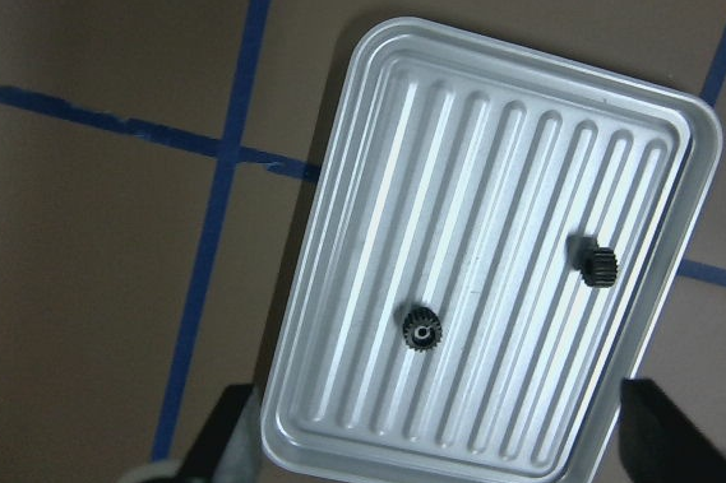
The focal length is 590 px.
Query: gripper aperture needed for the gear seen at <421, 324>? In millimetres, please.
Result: ~22mm.
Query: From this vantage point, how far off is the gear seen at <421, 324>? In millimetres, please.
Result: ~323mm.
